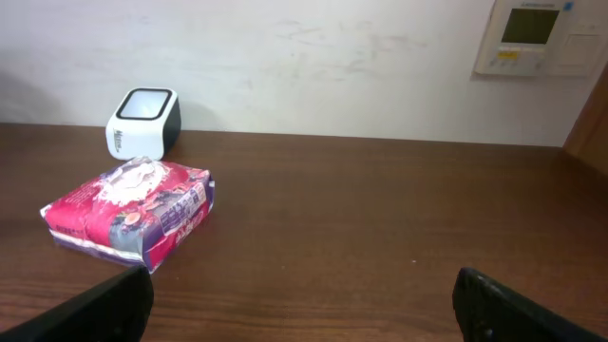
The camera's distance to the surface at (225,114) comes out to 608 millimetres.
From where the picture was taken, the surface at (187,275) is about 305 millimetres away.
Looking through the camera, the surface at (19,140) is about 544 millimetres away.
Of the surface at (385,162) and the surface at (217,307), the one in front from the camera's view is the surface at (217,307).
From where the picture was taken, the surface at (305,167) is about 511 millimetres away.
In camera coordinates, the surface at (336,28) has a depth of 531 millimetres.
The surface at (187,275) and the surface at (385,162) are 374 millimetres apart.
